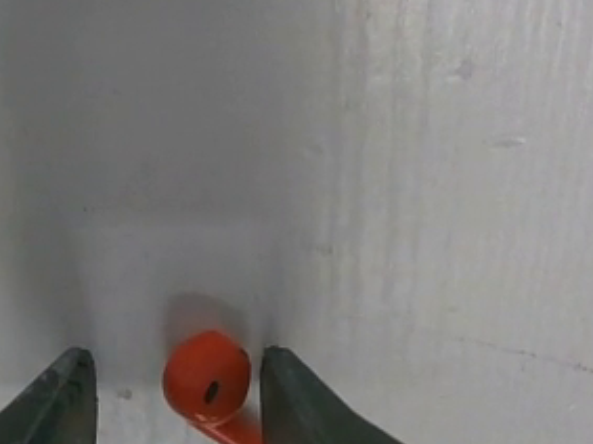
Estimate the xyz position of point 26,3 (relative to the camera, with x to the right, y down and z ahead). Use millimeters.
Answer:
(-41, -33, 122)

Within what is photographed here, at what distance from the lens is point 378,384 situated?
156 mm

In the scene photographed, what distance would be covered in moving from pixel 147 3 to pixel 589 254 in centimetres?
8.8

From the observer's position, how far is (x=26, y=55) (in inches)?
4.90

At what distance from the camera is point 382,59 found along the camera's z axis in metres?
0.13

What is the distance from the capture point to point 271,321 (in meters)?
0.15

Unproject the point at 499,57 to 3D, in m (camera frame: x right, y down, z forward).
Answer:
(0.031, -0.026, 0.135)

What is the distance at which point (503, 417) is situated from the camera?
16.2cm

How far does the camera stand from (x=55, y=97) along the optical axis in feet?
0.42

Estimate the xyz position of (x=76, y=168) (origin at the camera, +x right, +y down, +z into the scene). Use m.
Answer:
(-0.036, -0.009, 0.132)

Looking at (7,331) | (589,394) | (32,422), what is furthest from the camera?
(589,394)

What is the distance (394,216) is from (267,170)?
0.02 metres

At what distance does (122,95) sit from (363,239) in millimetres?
48

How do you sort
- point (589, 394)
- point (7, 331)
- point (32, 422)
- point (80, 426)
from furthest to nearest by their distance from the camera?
1. point (589, 394)
2. point (7, 331)
3. point (80, 426)
4. point (32, 422)

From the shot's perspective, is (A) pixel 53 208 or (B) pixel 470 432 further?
(B) pixel 470 432

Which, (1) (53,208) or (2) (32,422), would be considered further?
(1) (53,208)

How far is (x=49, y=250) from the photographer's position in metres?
0.14

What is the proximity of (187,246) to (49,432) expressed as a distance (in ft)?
0.16

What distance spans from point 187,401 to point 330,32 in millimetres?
67

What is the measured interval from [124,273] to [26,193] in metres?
0.02

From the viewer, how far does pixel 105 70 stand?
127 millimetres

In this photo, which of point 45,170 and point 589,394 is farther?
point 589,394

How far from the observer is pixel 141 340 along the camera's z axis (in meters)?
0.15
